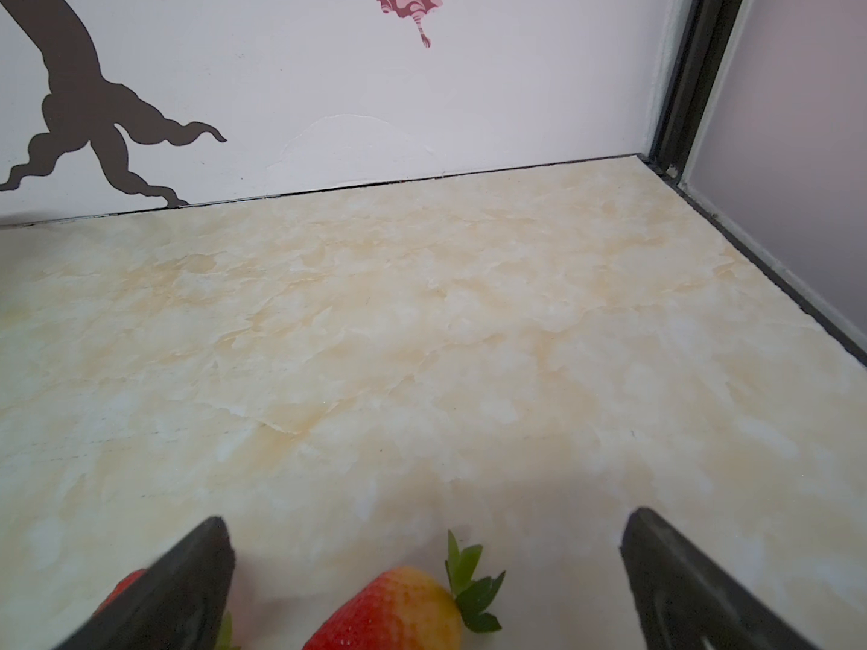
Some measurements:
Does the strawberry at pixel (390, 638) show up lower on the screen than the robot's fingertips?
Yes.
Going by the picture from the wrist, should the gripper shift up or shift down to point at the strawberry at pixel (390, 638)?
Down, as the camera sees it.
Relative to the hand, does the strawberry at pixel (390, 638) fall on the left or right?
left
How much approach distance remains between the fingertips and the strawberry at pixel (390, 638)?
About 0.5 inches along the axis.
